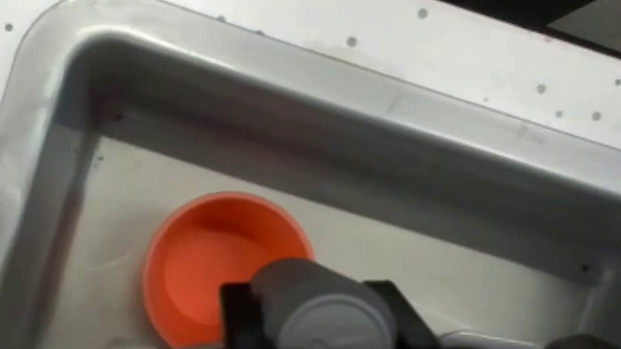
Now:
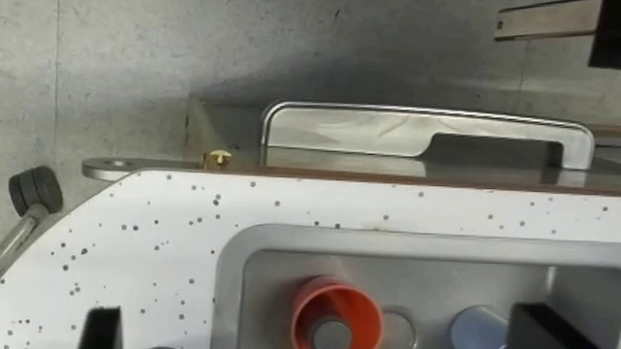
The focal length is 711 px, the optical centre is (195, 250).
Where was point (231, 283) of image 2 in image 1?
[32, 97]
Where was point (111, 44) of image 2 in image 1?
hidden
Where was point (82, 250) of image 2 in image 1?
out of view
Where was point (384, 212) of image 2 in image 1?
[348, 29]
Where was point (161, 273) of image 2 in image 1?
out of view
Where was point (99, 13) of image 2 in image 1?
hidden
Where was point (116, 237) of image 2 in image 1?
out of view
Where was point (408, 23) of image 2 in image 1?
hidden
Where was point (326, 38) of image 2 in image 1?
hidden
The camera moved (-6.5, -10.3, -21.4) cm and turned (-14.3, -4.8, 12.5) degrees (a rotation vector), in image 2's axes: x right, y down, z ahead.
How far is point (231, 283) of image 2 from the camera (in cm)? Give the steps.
Same point in image 1: (32, 97)
Lens distortion: small
Without the rotation = (32, 97) rotated by (14.3, 4.8, -12.5) degrees = (32, -61)
Shift in y = -61 - 283 = -344 px
Pixels from centre = -61 - 250 = -311 px
Depth = (focal length * move down - pixels from centre * move ahead) / shift = (711 * (-10.3) - (-311) * (-21.4)) / (-344) = (-7323.3 - 6655.4) / (-344) = -13978.7 / (-344) = 40.6 cm
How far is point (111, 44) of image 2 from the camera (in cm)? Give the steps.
Same point in image 1: hidden, so can't triangulate
Depth by eye: about 90.2 cm
